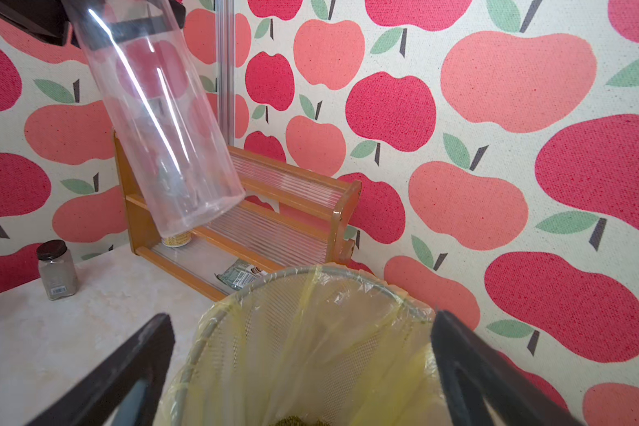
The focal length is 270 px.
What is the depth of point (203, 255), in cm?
68.9
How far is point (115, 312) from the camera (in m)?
0.538
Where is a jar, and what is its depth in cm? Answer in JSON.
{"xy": [56, 263], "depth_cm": 52.1}
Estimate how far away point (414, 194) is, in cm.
54.8
